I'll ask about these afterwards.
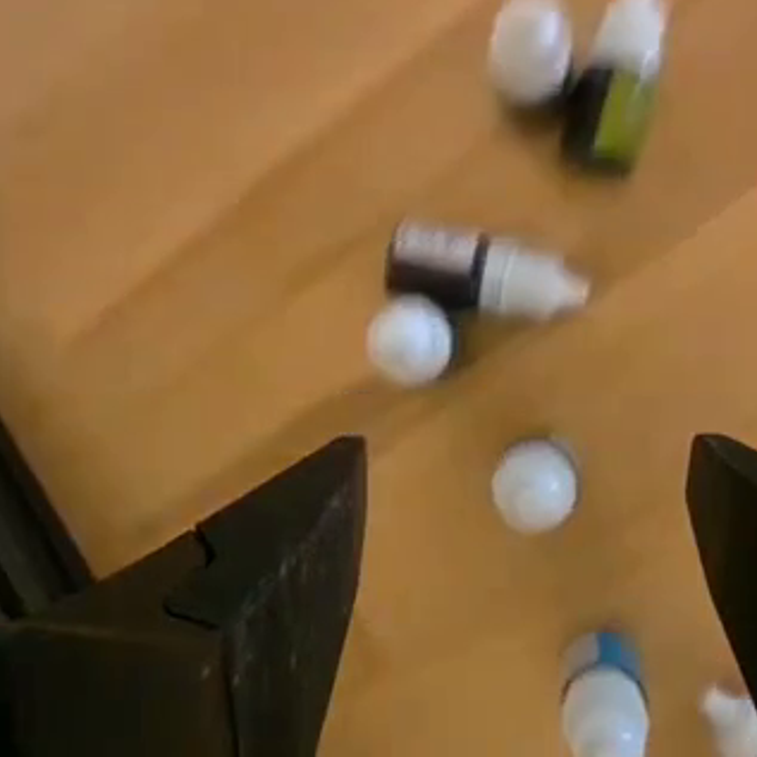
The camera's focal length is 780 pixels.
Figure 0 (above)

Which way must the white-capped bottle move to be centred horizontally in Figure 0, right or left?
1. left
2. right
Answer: 1. left
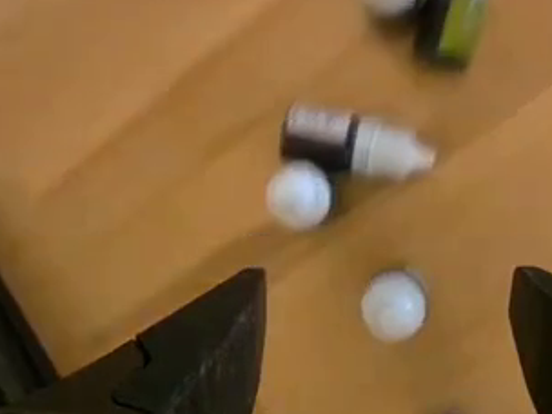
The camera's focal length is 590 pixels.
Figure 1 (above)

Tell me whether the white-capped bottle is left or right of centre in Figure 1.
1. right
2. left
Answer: 1. right
